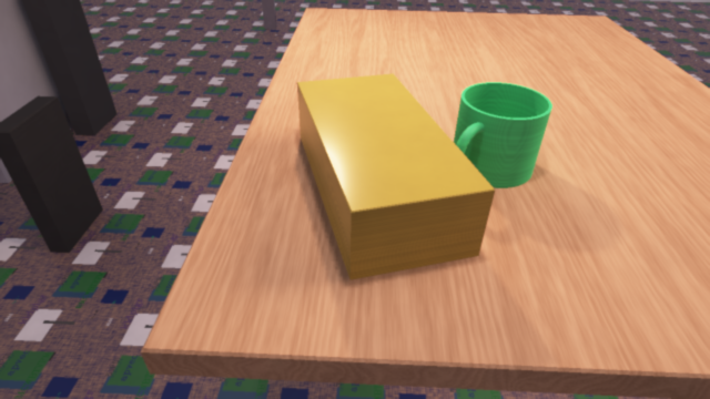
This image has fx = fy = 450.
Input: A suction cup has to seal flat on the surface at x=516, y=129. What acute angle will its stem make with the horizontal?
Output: 0 degrees.
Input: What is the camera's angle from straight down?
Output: 53 degrees.
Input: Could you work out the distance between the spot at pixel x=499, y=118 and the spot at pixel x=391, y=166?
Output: 5.1 in.
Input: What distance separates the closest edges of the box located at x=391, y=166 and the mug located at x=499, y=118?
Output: 0.4 in.
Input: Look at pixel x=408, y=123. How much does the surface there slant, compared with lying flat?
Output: 0 degrees.
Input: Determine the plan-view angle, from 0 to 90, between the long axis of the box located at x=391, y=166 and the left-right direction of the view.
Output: 75 degrees.
